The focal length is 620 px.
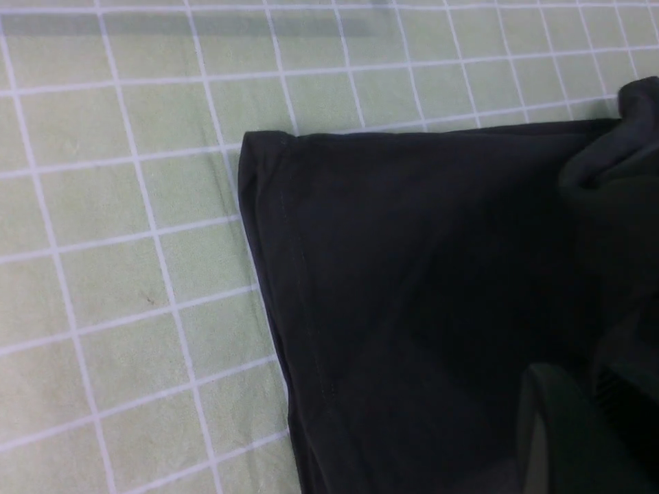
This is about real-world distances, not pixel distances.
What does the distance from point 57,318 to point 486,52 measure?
0.34 meters

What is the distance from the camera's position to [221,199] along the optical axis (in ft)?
1.12

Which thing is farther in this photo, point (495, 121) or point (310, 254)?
point (495, 121)

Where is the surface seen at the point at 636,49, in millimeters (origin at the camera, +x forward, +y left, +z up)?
(541, -268, 173)

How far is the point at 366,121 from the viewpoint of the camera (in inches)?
15.55

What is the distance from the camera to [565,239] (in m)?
0.44

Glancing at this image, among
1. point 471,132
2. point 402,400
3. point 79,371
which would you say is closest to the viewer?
point 79,371

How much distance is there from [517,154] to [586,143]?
0.257ft

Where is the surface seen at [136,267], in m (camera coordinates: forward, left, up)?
(0.315, 0.097, -0.010)

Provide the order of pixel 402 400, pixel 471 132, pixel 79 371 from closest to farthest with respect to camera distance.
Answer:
pixel 79 371 → pixel 402 400 → pixel 471 132

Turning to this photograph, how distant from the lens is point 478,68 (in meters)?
0.45

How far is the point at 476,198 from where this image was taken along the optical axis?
41.8 centimetres

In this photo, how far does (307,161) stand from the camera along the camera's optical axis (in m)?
0.37

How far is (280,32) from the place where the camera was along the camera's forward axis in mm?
378

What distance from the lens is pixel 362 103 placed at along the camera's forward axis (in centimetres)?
39.7

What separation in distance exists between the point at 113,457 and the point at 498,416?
0.735 ft

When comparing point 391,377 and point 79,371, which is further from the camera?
point 391,377

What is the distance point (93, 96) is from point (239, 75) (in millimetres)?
82

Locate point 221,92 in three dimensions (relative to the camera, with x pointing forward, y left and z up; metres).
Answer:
(0.353, 0.061, 0.087)

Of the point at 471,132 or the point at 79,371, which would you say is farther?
the point at 471,132

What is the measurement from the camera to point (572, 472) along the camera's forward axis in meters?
0.08

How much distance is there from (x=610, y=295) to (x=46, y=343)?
13.32 inches

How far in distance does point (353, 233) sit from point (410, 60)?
136mm
